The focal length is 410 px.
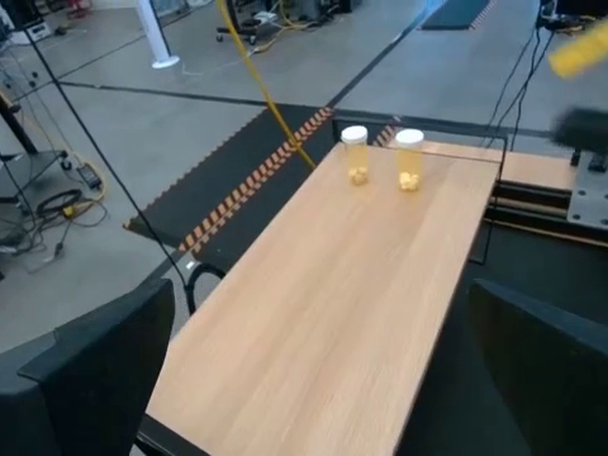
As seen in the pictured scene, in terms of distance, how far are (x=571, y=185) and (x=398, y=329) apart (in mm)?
459

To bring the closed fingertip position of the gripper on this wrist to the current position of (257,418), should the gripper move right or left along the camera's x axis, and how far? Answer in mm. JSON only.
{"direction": "left", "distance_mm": 37}

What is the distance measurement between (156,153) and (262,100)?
0.914m

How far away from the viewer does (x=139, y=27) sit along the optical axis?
5.140m

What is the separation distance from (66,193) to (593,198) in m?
2.749

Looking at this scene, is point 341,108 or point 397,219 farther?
point 341,108

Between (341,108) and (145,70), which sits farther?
(145,70)

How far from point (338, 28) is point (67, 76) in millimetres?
2989

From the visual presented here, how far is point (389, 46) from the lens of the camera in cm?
355.3

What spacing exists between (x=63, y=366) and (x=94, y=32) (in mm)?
6399

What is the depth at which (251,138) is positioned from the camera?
272.0 cm

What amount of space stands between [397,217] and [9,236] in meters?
2.600

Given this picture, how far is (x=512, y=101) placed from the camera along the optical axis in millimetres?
2476

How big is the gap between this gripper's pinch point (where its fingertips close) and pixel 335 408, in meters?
0.198

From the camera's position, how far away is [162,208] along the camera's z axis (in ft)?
7.451

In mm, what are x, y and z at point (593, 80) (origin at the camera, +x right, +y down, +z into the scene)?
(1771, -905, 2587)

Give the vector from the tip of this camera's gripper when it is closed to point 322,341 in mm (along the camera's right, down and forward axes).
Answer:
(9, 68, 210)

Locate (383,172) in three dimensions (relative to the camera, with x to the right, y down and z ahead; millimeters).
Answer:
(90, -63, 476)

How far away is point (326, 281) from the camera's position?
0.365 m

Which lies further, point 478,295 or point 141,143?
point 141,143

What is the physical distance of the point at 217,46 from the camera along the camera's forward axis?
14.216 feet

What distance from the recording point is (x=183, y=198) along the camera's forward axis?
231.1cm

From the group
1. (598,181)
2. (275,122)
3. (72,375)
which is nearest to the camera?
(72,375)

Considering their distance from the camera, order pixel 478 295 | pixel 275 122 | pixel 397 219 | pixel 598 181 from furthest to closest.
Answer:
pixel 275 122 > pixel 598 181 > pixel 397 219 > pixel 478 295

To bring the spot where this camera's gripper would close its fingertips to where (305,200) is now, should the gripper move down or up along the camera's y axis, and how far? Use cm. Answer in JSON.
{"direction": "up", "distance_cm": 5.0}

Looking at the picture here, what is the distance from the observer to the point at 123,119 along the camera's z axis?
332.2cm

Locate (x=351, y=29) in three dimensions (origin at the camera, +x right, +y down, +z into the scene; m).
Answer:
(0.463, -1.960, 4.084)
